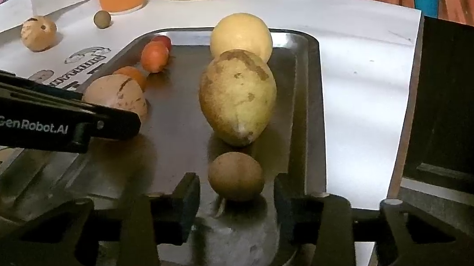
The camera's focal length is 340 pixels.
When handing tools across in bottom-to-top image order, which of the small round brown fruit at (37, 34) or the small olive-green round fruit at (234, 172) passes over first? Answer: the small olive-green round fruit
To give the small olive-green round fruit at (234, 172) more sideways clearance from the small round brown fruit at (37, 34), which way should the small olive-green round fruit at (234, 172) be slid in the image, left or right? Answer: right
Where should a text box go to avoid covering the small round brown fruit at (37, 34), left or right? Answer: right
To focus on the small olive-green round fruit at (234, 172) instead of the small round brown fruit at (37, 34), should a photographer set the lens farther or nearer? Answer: nearer
